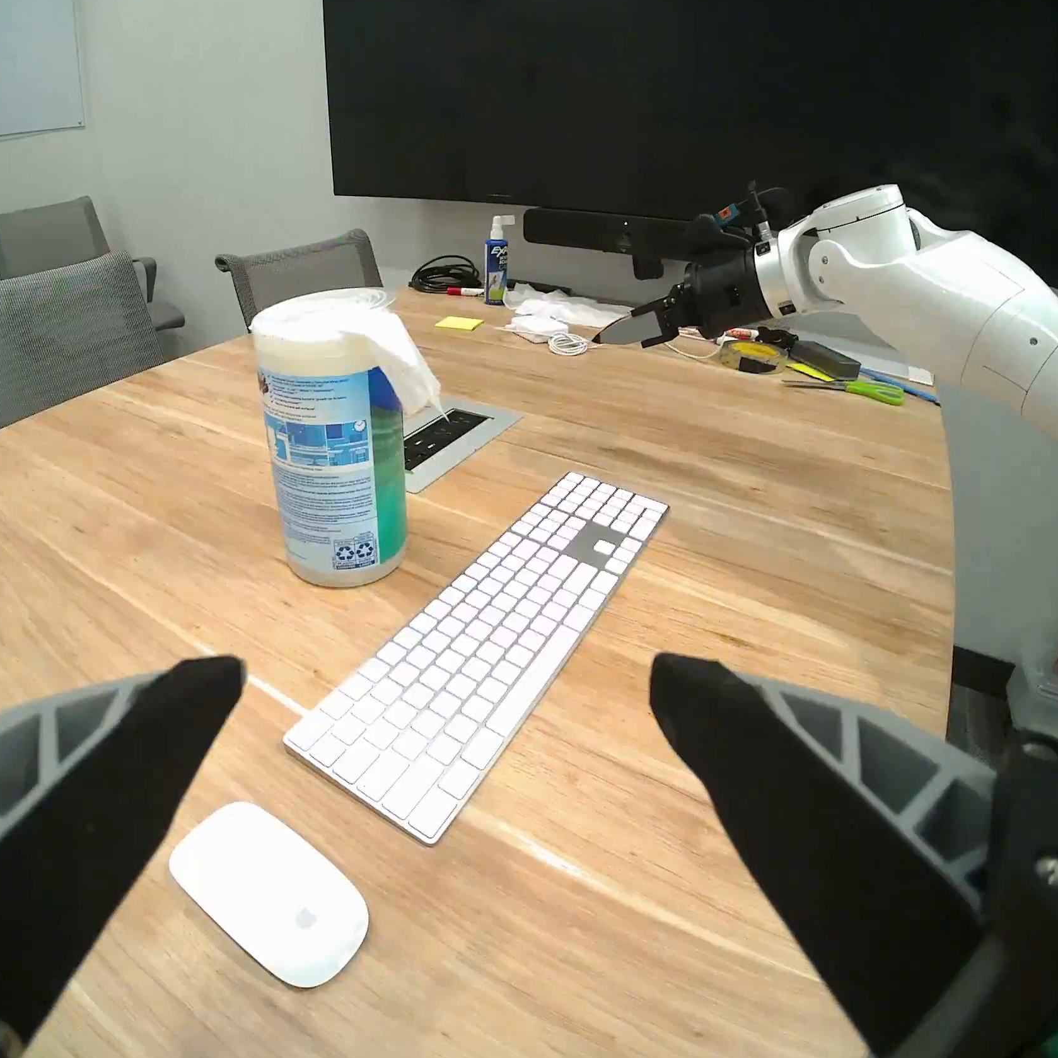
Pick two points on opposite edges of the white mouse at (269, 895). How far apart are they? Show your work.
Actual span: about 5.7 cm
Endpoints: (230, 936), (315, 849)
Span in pixels = sqrt((315 - 230)^2 + (936 - 849)^2) = 122 px
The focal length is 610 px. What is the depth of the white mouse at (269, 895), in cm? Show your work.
Distance from the camera = focal length * actual span / span in pixels = 610 * 5.7 / 122 = 28.5 cm
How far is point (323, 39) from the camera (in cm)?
151.0
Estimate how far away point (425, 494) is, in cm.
63.8
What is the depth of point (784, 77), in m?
0.961
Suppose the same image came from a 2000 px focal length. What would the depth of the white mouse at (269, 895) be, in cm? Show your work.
Distance from the camera = focal length * actual span / span in pixels = 2000 * 5.7 / 122 = 93.4 cm
